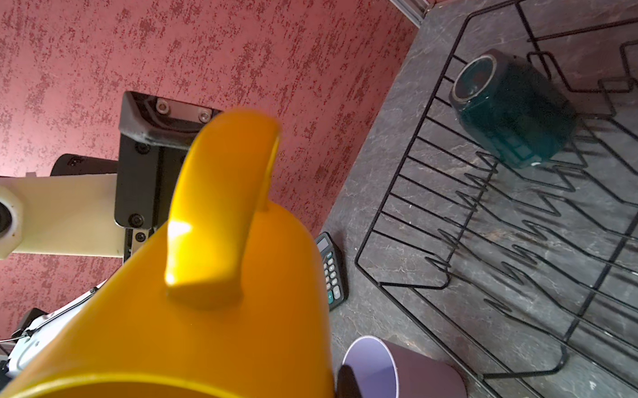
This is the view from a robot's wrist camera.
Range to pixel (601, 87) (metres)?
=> 0.328 metres
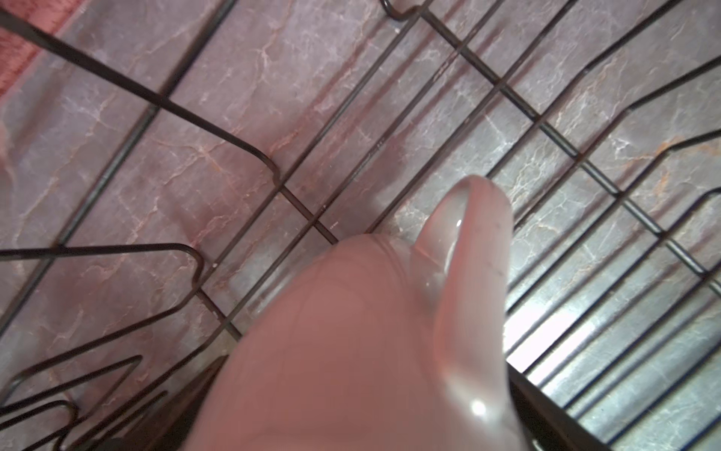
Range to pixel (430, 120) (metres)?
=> 0.148 metres
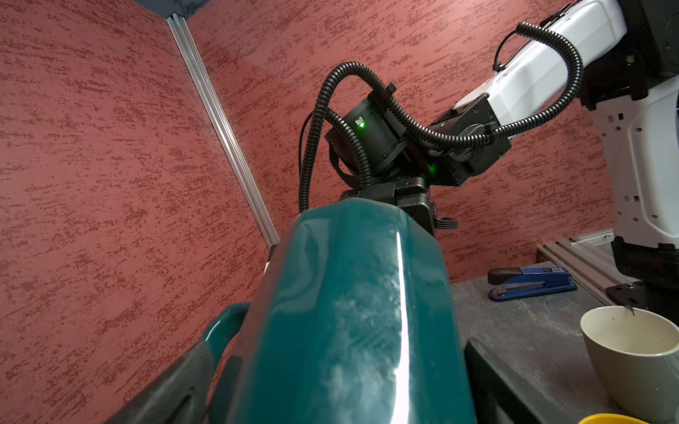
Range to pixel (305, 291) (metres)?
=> 0.074 metres
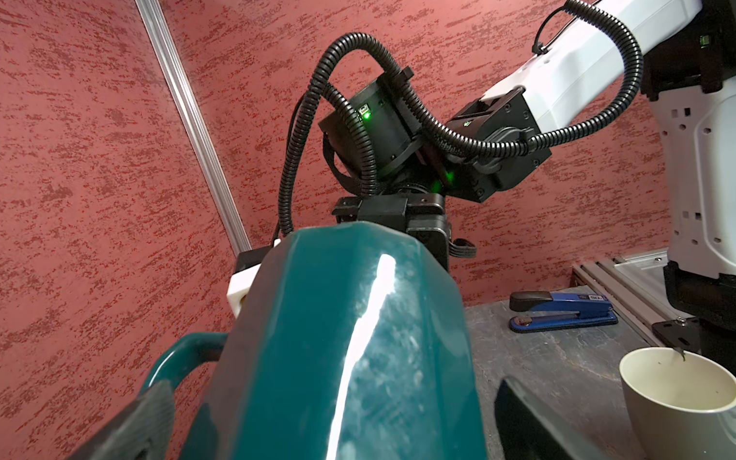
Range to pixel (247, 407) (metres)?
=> 0.068 metres
